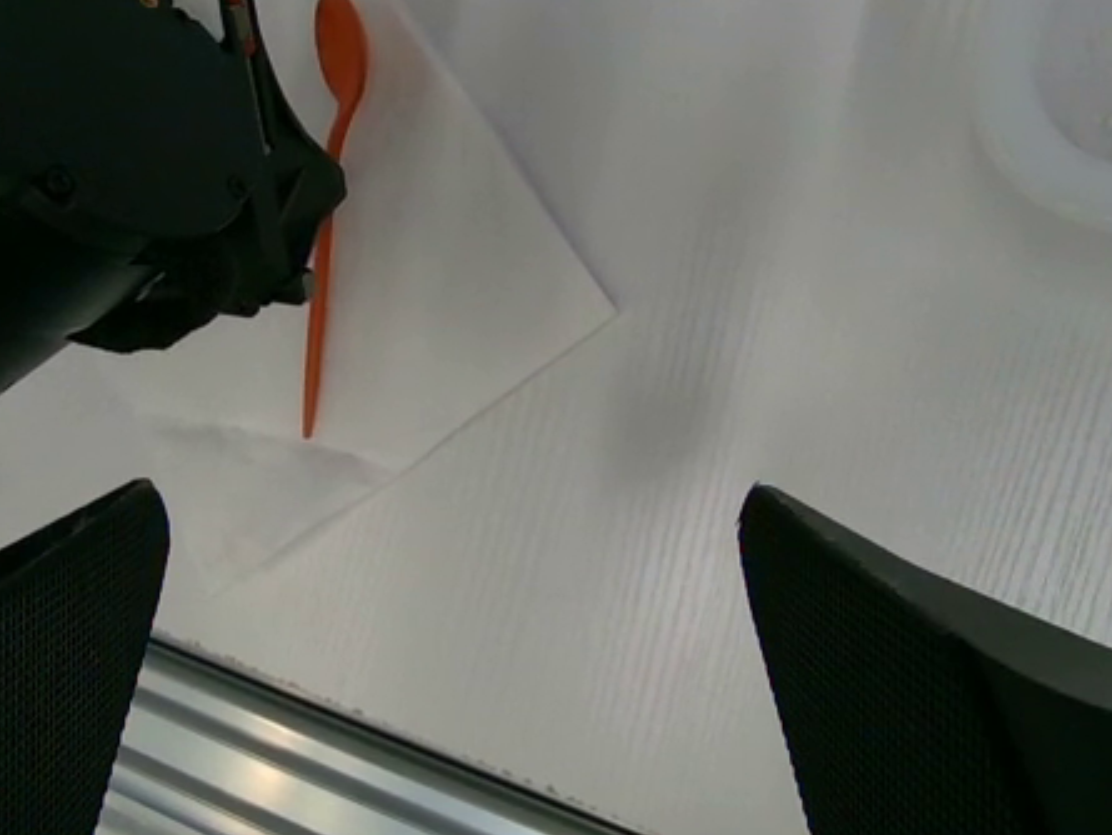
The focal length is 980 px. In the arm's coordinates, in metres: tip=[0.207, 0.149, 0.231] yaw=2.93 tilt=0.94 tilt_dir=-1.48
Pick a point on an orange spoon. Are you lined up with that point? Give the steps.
Orange spoon: at (341, 31)
Where the gripper would land if it went straight down: (680, 444)
Error right in the picture ≈ -0.130 m
Error up in the picture ≈ 0.159 m
Picture right, in the arm's axes = (cos(yaw), sin(yaw)) = (cos(2.93), sin(2.93)) = (-0.978, 0.210)
Picture up, in the arm's axes = (-sin(yaw), cos(yaw)) = (-0.210, -0.978)
Move = error right · picture right + error up · picture up = -0.130 · (-0.978, 0.210) + 0.159 · (-0.210, -0.978) = (0.094, -0.183) m
Target = tip + move = (0.207, 0.149) + (0.094, -0.183) = (0.301, -0.034) m
Distance to move = √(0.094² + (-0.183)²) = 0.206 m
Lined up (within 0.02 m)? 0.206 ≥ 0.02, so no
